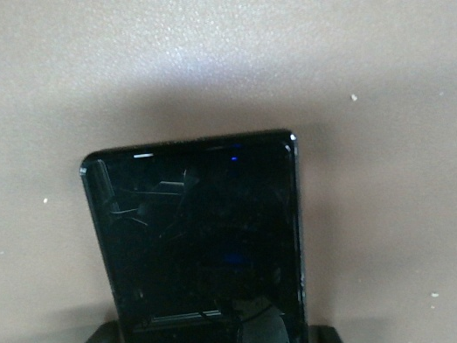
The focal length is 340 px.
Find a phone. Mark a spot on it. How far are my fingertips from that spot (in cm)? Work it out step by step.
Where the fingertips would meet: at (222, 334), depth ≈ 16.4 cm
Phone: at (197, 216), depth ≈ 10.9 cm
Forward = object depth − fingertip depth = 10.9 − 16.4 = -5.5 cm
Right of the fingertips ≈ -0.5 cm
Down from the fingertips ≈ -5.8 cm
Straight-line distance = √(forward² + right² + down²) = √((-5.5)² + (-0.5)² + (-5.8)²) = 8.0 cm
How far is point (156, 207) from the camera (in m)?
0.107
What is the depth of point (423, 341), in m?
0.145
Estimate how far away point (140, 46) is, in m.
0.105
